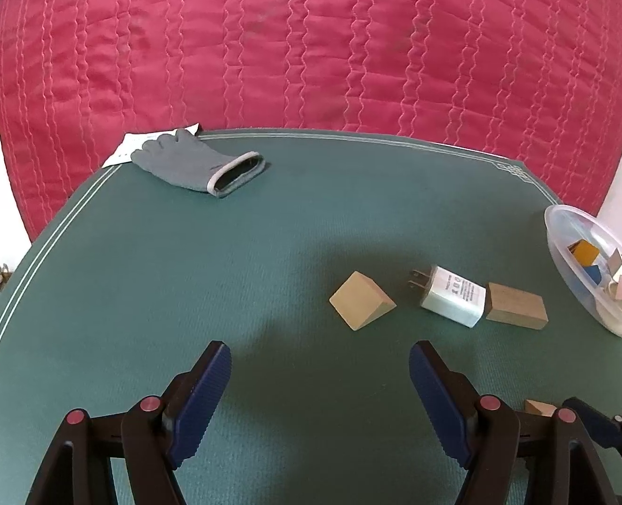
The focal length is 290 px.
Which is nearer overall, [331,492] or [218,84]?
[331,492]

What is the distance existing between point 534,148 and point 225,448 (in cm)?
73.3

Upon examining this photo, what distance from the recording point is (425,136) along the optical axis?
479 millimetres

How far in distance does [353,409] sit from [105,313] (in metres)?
0.185

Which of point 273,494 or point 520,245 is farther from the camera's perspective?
point 520,245

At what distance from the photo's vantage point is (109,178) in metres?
0.325

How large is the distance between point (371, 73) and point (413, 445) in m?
0.495

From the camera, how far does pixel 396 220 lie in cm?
27.5

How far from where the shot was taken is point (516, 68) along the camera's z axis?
369mm

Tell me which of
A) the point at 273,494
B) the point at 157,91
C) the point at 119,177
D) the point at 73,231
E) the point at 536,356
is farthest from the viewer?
the point at 157,91

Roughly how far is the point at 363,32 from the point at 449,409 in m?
0.496

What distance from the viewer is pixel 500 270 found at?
9.09 inches

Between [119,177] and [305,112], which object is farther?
[305,112]

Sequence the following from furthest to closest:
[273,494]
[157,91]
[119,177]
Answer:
[157,91]
[119,177]
[273,494]

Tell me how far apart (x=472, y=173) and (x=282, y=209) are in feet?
1.019

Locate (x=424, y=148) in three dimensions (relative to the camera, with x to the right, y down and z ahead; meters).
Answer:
(0.191, -0.180, 0.444)

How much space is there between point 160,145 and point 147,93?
0.485 ft

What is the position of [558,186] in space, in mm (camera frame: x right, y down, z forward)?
(629, -181, 529)

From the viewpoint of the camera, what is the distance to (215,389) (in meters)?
0.091

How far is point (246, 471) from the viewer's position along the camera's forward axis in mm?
112

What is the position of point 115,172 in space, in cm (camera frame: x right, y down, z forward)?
(-27.8, -11.6, 33.4)

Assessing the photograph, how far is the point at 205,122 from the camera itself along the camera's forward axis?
43.7 cm

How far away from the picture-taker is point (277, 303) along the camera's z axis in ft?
0.636
